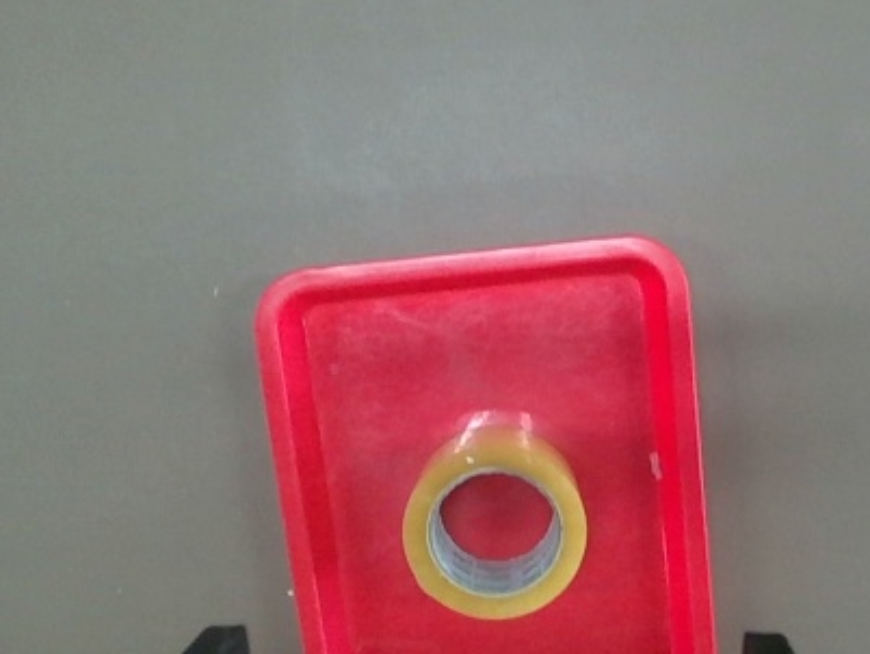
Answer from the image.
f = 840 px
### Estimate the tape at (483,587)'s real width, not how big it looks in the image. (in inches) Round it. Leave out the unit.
4

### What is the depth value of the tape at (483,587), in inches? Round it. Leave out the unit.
21

